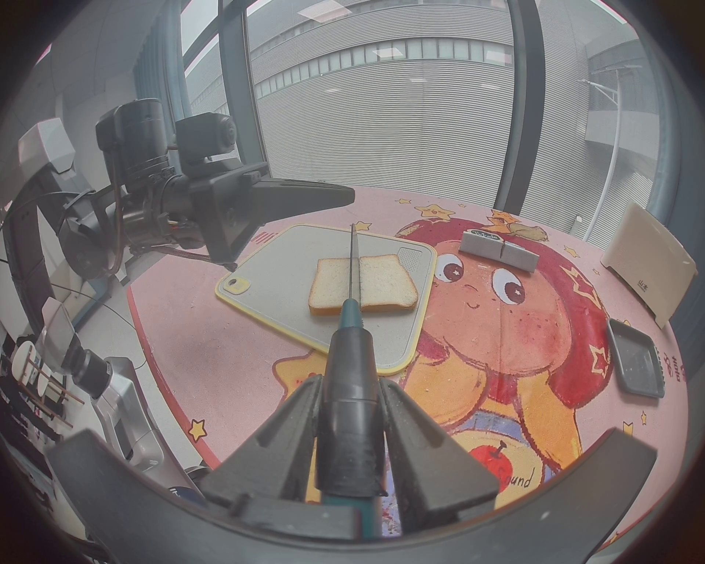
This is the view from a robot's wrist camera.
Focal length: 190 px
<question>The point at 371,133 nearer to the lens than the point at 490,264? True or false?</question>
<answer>False.</answer>
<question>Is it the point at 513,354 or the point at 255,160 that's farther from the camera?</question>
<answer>The point at 255,160.</answer>
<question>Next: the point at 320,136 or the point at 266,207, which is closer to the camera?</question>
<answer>The point at 266,207.</answer>
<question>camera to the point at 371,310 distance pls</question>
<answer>Around 0.182 m.</answer>
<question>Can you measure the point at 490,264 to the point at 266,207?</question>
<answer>Around 0.278 m.</answer>
